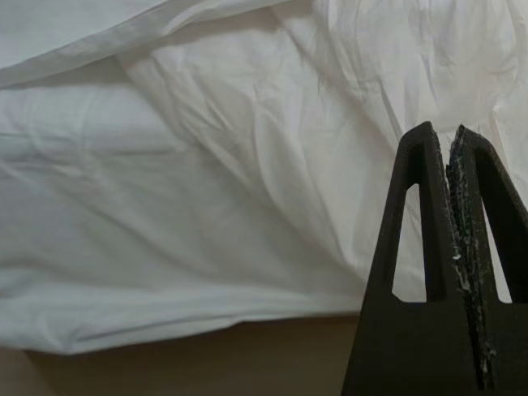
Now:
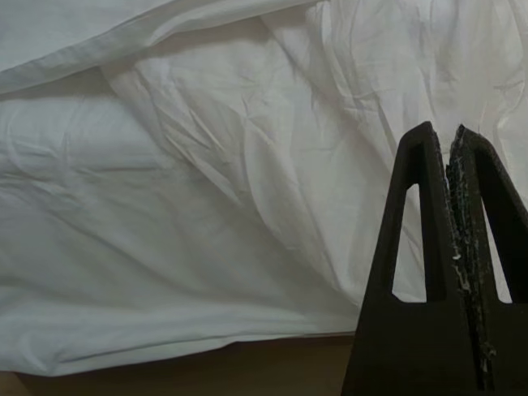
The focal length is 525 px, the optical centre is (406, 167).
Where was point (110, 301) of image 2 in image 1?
[123, 282]
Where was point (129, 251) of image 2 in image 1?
[142, 233]
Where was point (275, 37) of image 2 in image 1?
[284, 26]
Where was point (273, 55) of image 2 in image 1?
[282, 43]
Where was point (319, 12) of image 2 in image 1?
[325, 2]
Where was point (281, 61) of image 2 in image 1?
[289, 48]
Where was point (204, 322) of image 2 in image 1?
[214, 302]
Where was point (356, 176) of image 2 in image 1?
[360, 155]
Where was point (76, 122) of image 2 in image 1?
[95, 108]
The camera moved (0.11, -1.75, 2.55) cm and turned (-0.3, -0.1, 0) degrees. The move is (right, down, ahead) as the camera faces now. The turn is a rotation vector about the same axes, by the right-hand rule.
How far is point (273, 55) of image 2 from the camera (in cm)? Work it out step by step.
Match in image 1: (282, 43)
Lens distortion: small
Corrected for the turn = (282, 43) rotated by (0.3, 0.1, 0) degrees = (283, 40)
Disparity in y = 40 - 55 = -15 px
Pixels from centre = 40 - 167 = -127 px
Depth = (focal length * move down - pixels from centre * move ahead) / disparity = (525 * (-1.75) - (-127) * 2.55) / (-15) = (-918.75 - (-323.85)) / (-15) = -594.9 / (-15) = 39.7 cm
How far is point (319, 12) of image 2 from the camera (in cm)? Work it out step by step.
Match in image 1: (325, 2)
Lens distortion: small
Corrected for the turn = (325, 2) rotated by (0.3, 0.1, 0) degrees = (326, -1)
Disparity in y = -1 - 12 = -13 px
Pixels from centre = -1 - 167 = -168 px
Depth = (focal length * move down - pixels from centre * move ahead) / disparity = (525 * (-1.75) - (-168) * 2.55) / (-13) = (-918.75 - (-428.4)) / (-13) = -490.35 / (-13) = 37.7 cm
